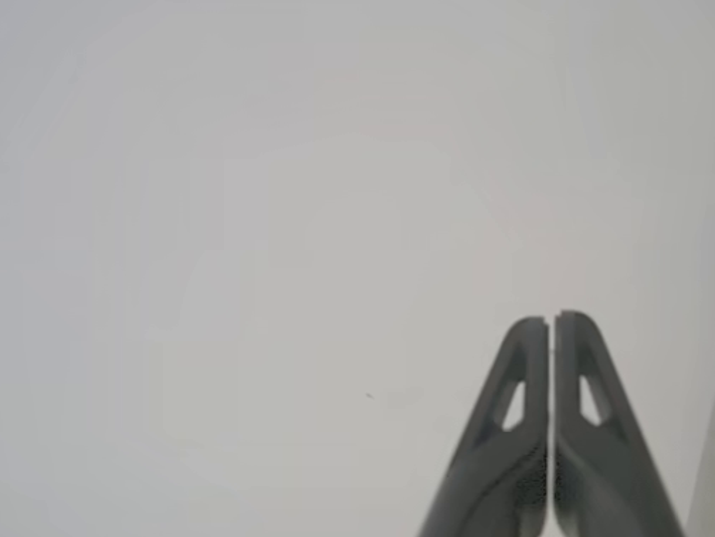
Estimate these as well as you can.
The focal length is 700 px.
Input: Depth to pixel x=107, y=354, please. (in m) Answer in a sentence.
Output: The z-distance from the camera to pixel x=107, y=354 is 0.83 m.
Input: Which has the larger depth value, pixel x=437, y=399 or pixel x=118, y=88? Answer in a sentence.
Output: Between pixel x=437, y=399 and pixel x=118, y=88, the object deeper in the scene is pixel x=437, y=399.
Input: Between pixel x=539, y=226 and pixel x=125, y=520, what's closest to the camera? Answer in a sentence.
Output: Comparing how far pixel x=539, y=226 and pixel x=125, y=520 are from the camera, the nearer is pixel x=539, y=226.
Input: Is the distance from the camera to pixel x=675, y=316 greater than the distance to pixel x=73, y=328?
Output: no
